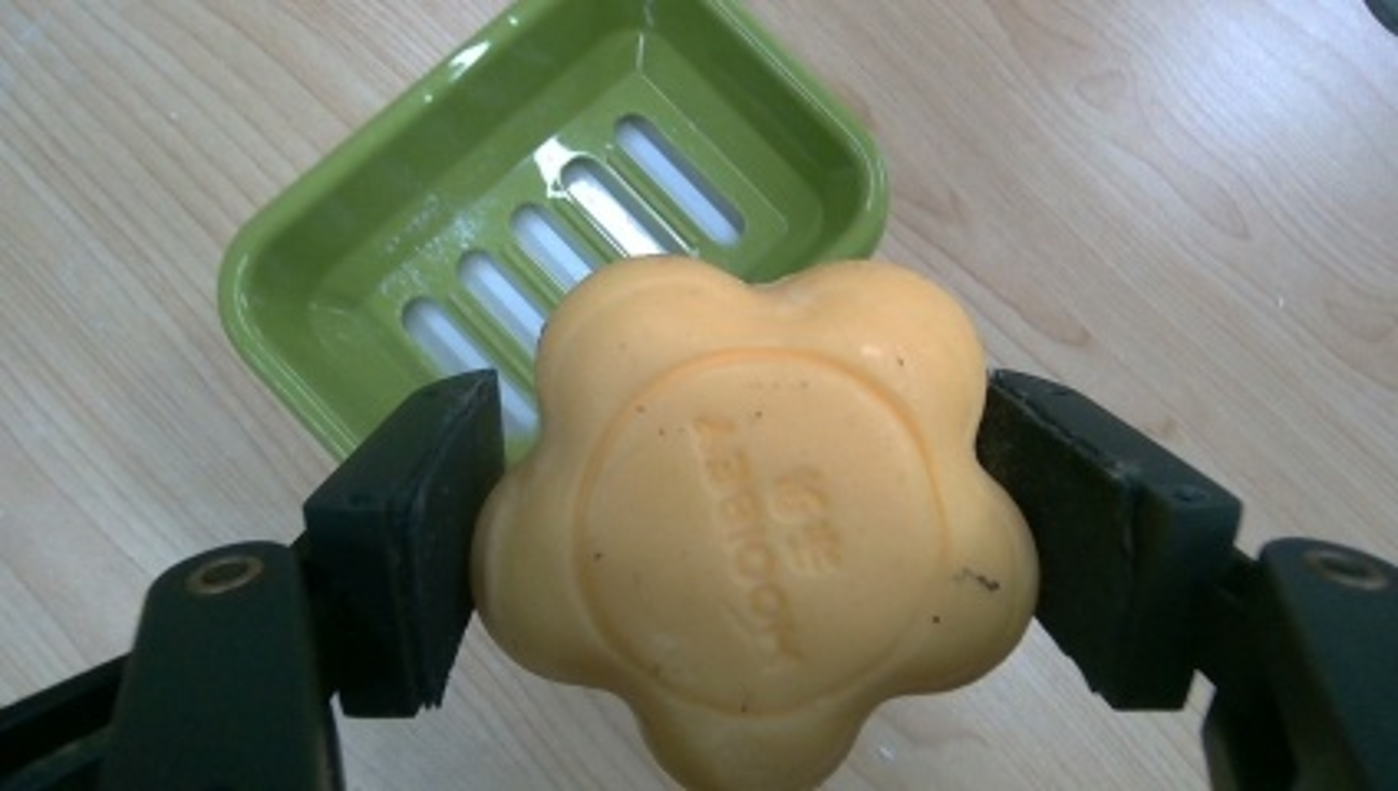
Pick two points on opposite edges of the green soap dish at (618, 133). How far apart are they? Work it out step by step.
Real span ≈ 13.2 cm
Opposite edges: (260, 377), (800, 66)
Span in the image = sqrt((800 - 260)^2 + (377 - 66)^2) = 623 px
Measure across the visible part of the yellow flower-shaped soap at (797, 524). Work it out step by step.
Real span ≈ 5.7 cm
Opposite edges: (483, 519), (1024, 529)
Span in the image = sqrt((1024 - 483)^2 + (529 - 519)^2) = 541 px
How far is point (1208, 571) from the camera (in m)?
0.066
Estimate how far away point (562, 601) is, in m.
0.070
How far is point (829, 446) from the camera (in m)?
0.065
